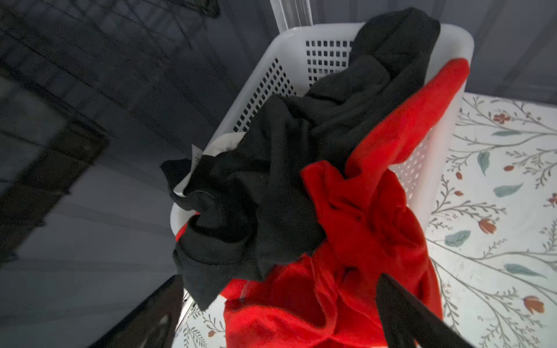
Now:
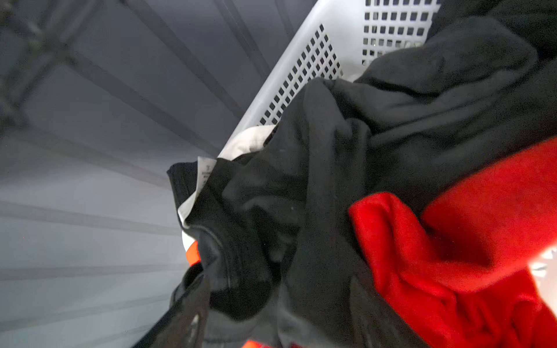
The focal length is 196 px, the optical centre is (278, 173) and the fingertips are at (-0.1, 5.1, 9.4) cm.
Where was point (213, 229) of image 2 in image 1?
[206, 191]
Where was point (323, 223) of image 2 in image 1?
[282, 182]
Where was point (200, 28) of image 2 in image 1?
[188, 63]
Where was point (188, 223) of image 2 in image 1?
[187, 191]
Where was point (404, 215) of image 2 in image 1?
[332, 171]
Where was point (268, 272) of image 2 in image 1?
[246, 218]
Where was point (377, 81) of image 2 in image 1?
[316, 95]
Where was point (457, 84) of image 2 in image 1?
[356, 93]
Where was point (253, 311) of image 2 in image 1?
[236, 238]
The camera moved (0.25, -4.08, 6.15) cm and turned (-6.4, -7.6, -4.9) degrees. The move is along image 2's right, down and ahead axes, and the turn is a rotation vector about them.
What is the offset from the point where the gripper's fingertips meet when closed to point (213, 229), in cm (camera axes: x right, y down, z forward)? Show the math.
Match in image 1: (206, 191)
Lens distortion: small
Without the rotation = (206, 191) rotated by (6.4, 7.6, 4.9) degrees = (234, 164)
Parallax in y = 164 - 229 = -65 px
Pixels from centre = 164 - 173 = -9 px
Depth = (focal length * move down - pixels from centre * move ahead) / parallax = (196 * (-4.08) - (-9) * 6.15) / (-65) = (-799.68 - (-55.35)) / (-65) = -744.33 / (-65) = 11.5 cm
Right of the camera: about -3.8 cm
Down from the camera: about 3.1 cm
From the fingertips = (right, down, depth) - fingertips = (-3.8, 3.1, 11.5) - (-0.1, 5.1, 9.4) = (-3.7, -2.0, 2.1) cm
Between the fingers? no
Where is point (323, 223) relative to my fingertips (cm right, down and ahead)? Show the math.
Match in image 1: (282, 182)
Lens distortion: small
Without the rotation = (282, 182) rotated by (6.4, 7.6, 4.9) degrees = (308, 161)
Parallax in y = 161 - 223 = -62 px
Pixels from centre = 161 - 173 = -12 px
Depth = (focal length * move down - pixels from centre * move ahead) / parallax = (196 * (-4.08) - (-12) * 6.15) / (-62) = (-799.68 - (-73.8)) / (-62) = -725.88 / (-62) = 11.7 cm
Right of the camera: about 2.7 cm
Down from the camera: about 2.8 cm
From the fingertips = (right, down, depth) - fingertips = (2.7, 2.8, 11.7) - (-0.1, 5.1, 9.4) = (2.8, -2.3, 2.3) cm
Between the fingers? no
